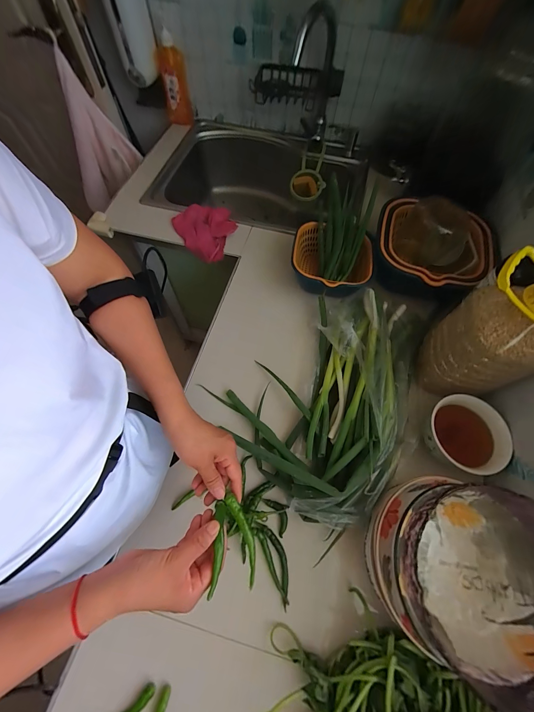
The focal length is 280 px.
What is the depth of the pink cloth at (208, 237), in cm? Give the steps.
Endpoints: (172, 226), (237, 226)
Actual size ≈ 16.7 cm
Apparent size = 237 − 172 = 65 px
Distance = focal length × actual size ÷ apparent size = 280 × 16.7 ÷ 65 = 71.9 cm
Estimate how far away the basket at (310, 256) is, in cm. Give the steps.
Endpoints: (290, 259), (373, 259)
Actual size ≈ 18.9 cm
Apparent size = 373 − 290 = 83 px
Distance = focal length × actual size ÷ apparent size = 280 × 18.9 ÷ 83 = 63.8 cm
